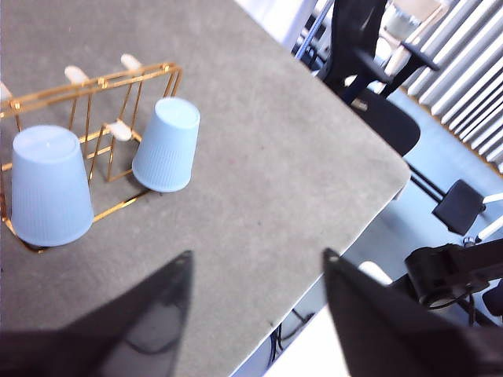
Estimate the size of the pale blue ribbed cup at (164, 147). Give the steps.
Physical size ~ 13.4 cm
Edges: (158, 191), (173, 97)
Size in pixels = sqrt((173 - 158)**2 + (191 - 97)**2) = 95 px
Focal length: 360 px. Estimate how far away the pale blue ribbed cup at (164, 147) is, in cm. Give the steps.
Depth = focal length * physical size / size in pixels = 360 * 13.4 / 95 = 50.8 cm
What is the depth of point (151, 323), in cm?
9.2
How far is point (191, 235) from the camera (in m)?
0.52
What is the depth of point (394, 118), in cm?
187.6
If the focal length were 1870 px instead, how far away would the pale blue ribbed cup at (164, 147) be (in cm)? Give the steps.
Depth = focal length * physical size / size in pixels = 1870 * 13.4 / 95 = 263.8 cm
